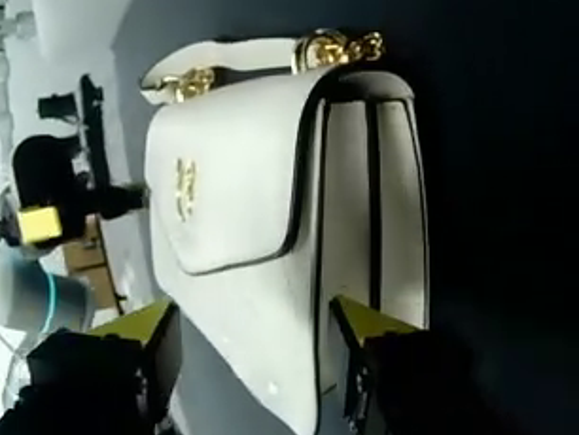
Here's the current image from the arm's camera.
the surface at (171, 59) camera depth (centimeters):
27
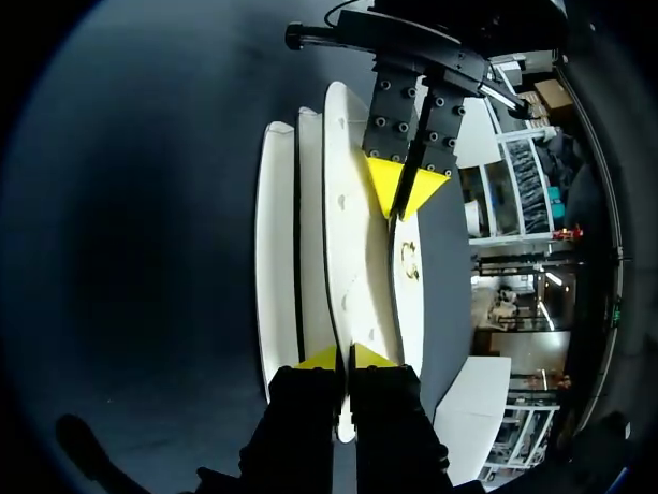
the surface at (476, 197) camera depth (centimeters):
231
